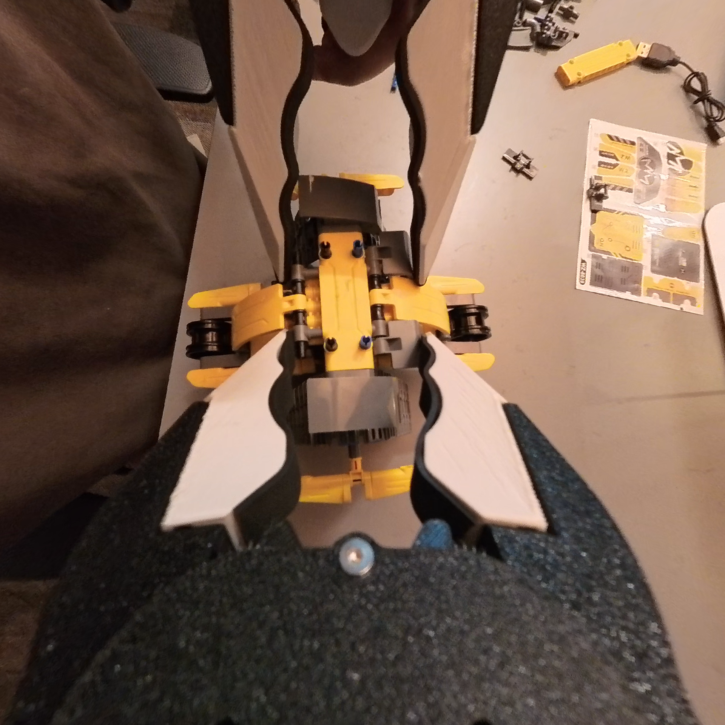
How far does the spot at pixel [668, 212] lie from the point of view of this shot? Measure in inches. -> From the lens, the spot at pixel [668, 212] is about 12.3in away.
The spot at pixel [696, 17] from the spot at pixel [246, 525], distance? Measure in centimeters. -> Straight-line distance, the spot at pixel [696, 17] to the spot at pixel [246, 525]: 66.2cm.
